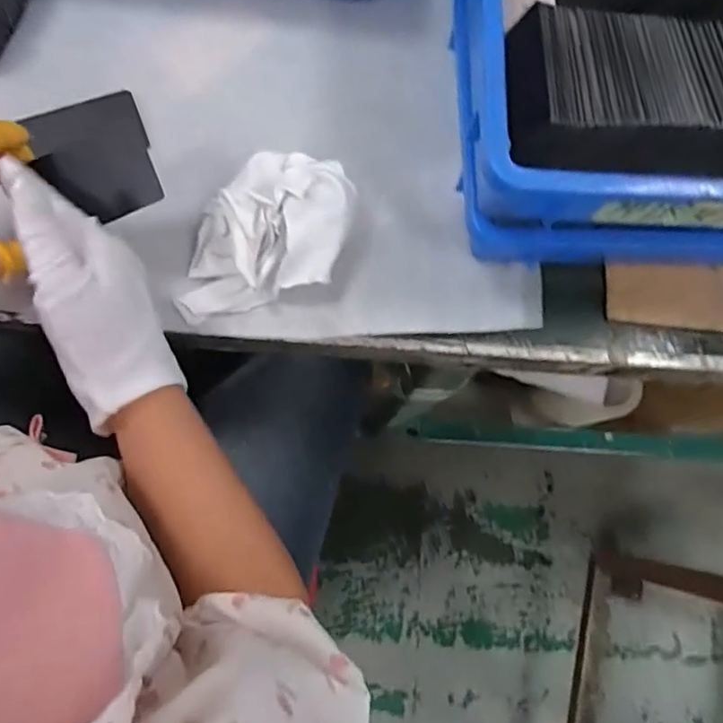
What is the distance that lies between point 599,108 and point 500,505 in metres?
0.913

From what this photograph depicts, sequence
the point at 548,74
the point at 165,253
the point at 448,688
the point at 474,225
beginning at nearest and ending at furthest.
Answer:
the point at 548,74, the point at 474,225, the point at 165,253, the point at 448,688

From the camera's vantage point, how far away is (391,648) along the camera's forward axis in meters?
1.049

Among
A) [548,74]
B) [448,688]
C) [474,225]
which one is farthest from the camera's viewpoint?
[448,688]

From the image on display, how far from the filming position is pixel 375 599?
1.069 metres

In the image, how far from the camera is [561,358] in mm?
402

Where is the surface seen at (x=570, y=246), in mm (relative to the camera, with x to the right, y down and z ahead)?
(127, -71, 354)

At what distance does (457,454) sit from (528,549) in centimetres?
20.9

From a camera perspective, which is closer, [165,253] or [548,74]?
[548,74]

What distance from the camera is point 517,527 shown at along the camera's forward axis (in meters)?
1.118

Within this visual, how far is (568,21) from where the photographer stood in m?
0.323

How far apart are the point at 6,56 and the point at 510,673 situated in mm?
1125

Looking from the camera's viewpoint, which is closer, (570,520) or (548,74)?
(548,74)

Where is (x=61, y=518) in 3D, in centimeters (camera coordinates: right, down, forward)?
(-12.6, 6.5, 24.8)

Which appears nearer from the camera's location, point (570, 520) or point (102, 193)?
point (102, 193)

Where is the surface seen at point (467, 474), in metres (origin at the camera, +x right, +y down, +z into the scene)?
(0.199, 0.208, 1.127)

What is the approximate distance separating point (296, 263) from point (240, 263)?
0.035 metres

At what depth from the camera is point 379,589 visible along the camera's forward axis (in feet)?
3.519

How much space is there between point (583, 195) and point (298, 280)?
0.177 m

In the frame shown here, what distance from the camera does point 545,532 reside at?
3.655 ft

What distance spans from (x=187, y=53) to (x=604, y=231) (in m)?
0.334

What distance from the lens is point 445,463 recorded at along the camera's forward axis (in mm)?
1133

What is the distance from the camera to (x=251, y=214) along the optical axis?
366 mm
